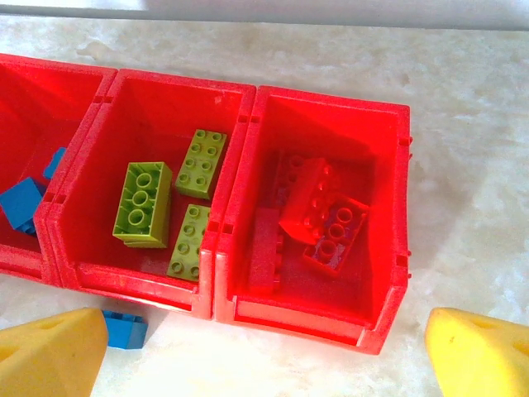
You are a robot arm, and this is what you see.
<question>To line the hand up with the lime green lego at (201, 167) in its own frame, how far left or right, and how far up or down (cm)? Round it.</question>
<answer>Left: 6 cm, down: 3 cm.</answer>
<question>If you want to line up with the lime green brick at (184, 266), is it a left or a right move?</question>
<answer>Left.</answer>
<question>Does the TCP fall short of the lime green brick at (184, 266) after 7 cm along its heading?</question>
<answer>Yes.</answer>
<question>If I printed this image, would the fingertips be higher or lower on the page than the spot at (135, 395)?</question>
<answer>Higher.</answer>
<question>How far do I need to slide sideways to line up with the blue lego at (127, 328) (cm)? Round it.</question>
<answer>Left: 10 cm.</answer>
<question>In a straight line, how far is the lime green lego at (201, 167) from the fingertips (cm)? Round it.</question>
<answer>22 cm.</answer>
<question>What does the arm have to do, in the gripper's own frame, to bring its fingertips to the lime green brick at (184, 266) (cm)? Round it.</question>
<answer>Left: 6 cm, down: 9 cm, forward: 14 cm.</answer>
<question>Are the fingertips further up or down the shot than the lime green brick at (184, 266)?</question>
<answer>Down.</answer>
